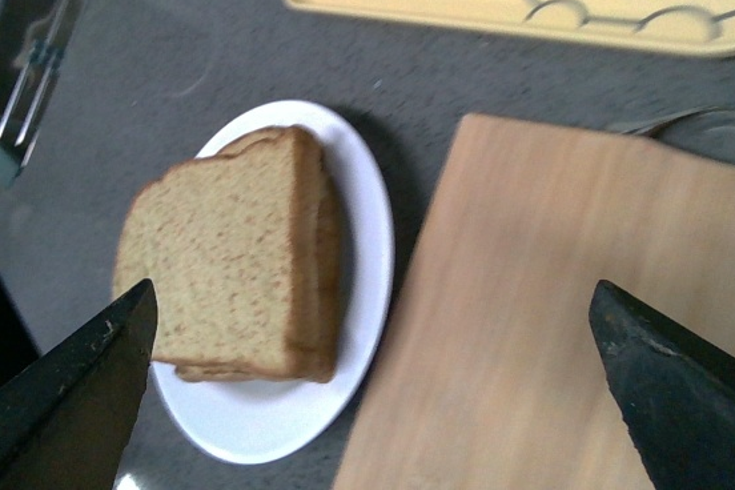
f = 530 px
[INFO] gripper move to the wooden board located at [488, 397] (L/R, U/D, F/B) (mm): right by 58, down by 107 and forward by 59
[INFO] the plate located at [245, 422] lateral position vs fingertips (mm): left by 45
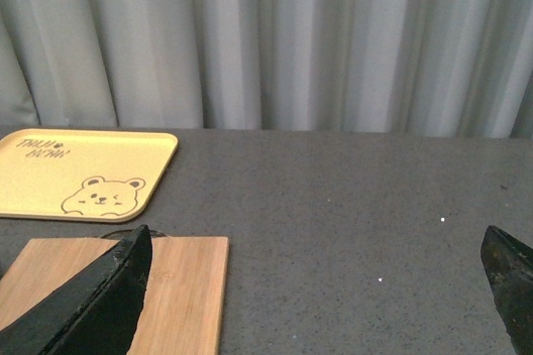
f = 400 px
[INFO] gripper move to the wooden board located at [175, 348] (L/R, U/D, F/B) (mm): left by 97, down by 263 and forward by 141
